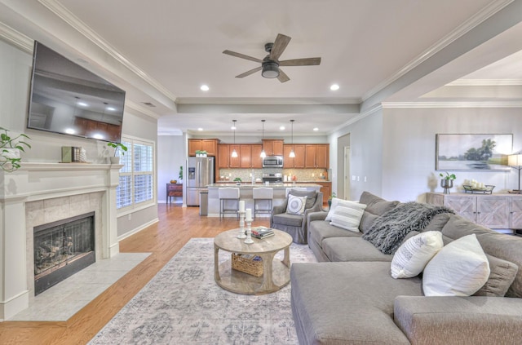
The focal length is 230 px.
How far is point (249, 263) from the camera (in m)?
2.81
